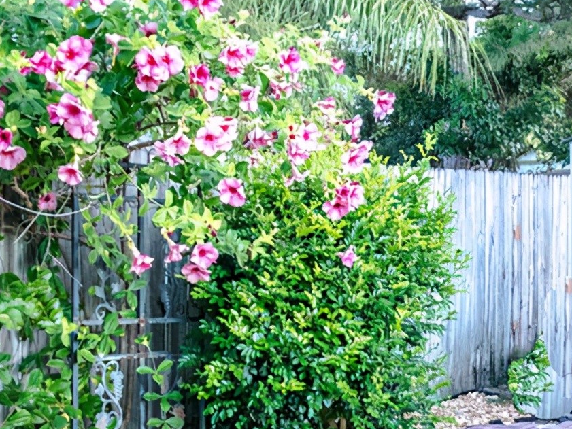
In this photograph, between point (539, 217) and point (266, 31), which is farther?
point (266, 31)

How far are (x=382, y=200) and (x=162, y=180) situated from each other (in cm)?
104

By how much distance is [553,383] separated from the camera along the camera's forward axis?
5839mm

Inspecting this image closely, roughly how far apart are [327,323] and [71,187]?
3.82ft

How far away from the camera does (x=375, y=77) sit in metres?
11.2

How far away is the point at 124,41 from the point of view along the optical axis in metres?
2.57

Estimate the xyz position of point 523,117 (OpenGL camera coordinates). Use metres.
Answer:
(3.08, 1.26, -10.91)

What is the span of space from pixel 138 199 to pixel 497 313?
12.0ft

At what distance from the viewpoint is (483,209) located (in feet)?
20.1

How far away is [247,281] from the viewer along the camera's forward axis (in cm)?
346

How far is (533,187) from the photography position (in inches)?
258

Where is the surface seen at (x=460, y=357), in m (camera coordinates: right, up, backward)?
(1.23, -1.01, -5.95)

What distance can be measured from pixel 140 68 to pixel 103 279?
1.13 m

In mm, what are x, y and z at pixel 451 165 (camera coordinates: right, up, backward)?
(2113, 629, -10723)

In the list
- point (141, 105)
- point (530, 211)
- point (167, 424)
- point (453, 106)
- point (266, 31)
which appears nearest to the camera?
point (141, 105)

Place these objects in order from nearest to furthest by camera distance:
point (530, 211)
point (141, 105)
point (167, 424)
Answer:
1. point (141, 105)
2. point (167, 424)
3. point (530, 211)

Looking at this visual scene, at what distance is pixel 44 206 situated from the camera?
2964mm

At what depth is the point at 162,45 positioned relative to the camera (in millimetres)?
2567

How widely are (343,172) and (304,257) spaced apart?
0.41m

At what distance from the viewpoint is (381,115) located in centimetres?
333

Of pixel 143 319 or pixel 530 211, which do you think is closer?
pixel 143 319

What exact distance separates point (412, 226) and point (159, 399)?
1325 millimetres

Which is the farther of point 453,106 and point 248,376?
point 453,106
